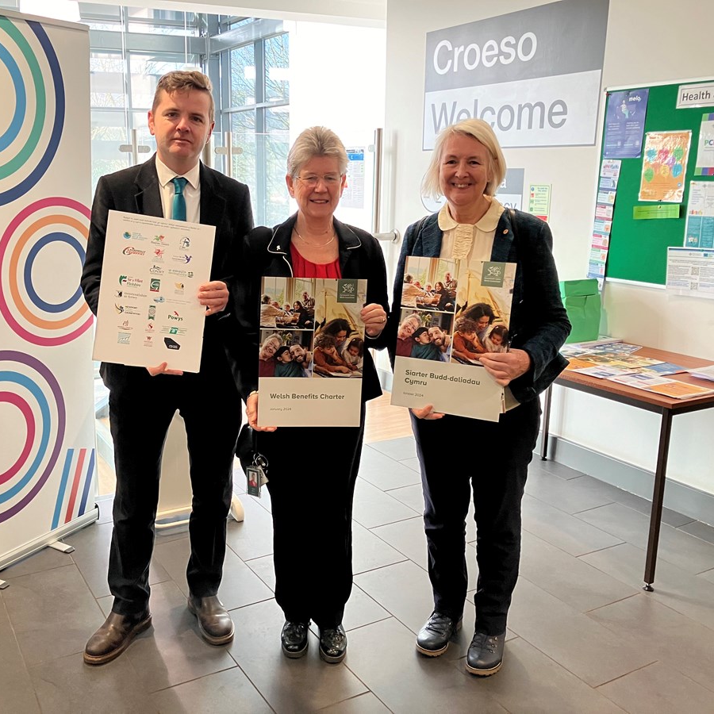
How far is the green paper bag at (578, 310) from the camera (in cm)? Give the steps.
Edges: (579, 279), (585, 342)
True size ≈ 31.4 cm
Size in the image = √((585 − 579)² + (342 − 279)²) = 63 px
Focal length ≈ 750 px
Distance from the camera = focal length × true size ÷ size in the image = 750 × 31.4 ÷ 63 = 373.8 cm
